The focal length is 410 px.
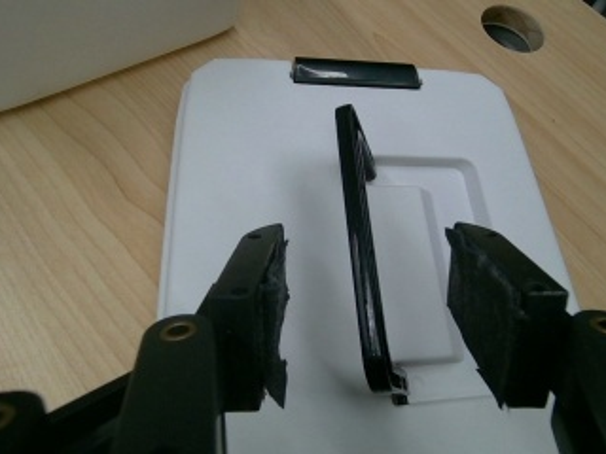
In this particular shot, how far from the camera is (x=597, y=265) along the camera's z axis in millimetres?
211

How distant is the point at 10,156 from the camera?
0.206 meters

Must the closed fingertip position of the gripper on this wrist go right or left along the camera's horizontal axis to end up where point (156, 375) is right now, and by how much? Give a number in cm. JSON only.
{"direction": "left", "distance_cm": 3.8}

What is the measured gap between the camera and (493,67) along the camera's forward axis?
0.884 feet

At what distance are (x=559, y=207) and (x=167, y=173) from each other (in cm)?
21.6

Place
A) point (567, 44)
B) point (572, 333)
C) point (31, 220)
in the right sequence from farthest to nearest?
1. point (567, 44)
2. point (31, 220)
3. point (572, 333)

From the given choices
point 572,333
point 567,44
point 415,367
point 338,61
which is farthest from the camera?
point 567,44

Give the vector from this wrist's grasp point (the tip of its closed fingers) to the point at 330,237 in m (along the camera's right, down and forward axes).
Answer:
(-0.006, -0.002, 0.063)

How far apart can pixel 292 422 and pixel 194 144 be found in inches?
4.80

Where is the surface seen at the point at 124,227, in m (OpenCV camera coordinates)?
(-0.082, 0.000, 0.197)

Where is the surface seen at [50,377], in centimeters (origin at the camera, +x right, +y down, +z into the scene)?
(-9.8, 5.9, 16.8)

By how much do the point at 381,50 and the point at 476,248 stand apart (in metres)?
0.215

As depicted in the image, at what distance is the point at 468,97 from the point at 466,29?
10.0 cm

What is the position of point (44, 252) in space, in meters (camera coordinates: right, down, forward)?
(-0.112, 0.011, 0.188)

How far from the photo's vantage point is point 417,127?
0.668 ft

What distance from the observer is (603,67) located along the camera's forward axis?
0.281 meters

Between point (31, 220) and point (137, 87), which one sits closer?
point (31, 220)

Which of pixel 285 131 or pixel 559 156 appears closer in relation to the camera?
pixel 285 131

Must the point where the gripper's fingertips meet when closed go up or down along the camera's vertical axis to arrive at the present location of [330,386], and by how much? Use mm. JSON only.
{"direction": "down", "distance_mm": 51}

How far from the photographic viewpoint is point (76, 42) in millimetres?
201

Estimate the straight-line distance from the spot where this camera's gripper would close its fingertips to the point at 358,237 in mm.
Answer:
23

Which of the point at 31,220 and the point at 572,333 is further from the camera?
the point at 31,220

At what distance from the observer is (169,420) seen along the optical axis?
0.053 metres

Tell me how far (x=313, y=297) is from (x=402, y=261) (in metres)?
0.042

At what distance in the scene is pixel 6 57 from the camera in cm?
18.9

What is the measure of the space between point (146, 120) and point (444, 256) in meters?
0.166

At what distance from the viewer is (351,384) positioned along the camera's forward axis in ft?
0.489
